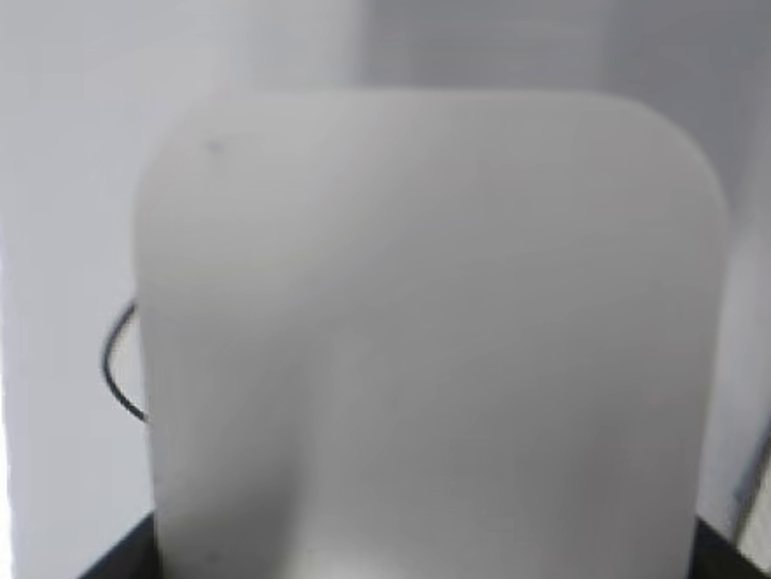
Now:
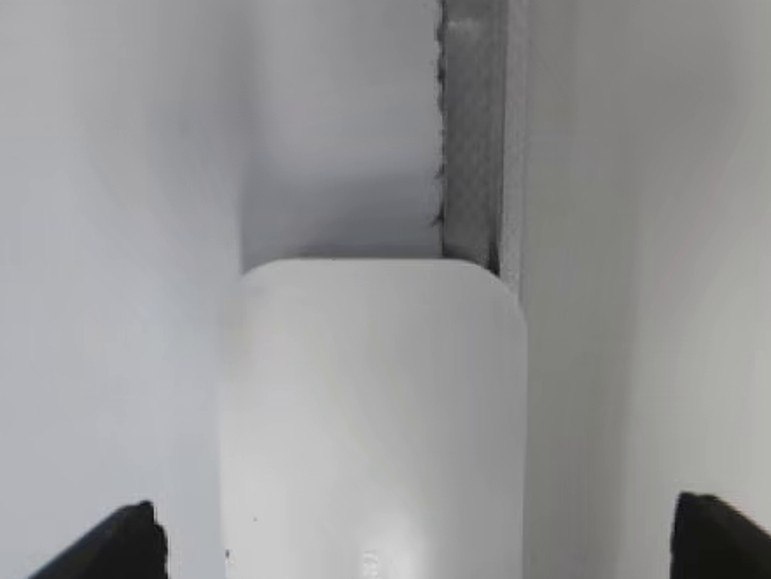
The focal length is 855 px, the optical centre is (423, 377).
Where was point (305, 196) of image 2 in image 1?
out of view
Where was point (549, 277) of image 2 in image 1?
out of view
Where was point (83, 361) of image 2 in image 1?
out of view
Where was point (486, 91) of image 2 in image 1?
out of view
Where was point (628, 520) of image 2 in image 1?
out of view
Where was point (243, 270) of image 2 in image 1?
out of view
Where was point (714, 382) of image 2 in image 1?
out of view
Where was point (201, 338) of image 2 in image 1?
out of view
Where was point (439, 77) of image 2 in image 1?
out of view
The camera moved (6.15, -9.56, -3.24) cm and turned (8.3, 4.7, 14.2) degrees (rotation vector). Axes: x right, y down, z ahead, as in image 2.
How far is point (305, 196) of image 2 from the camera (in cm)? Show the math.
In image 1: out of view, so can't triangulate
Depth by eye ≈ 20.1 cm
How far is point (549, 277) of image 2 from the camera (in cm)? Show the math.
In image 1: out of view, so can't triangulate
Depth by eye ≈ 21.1 cm
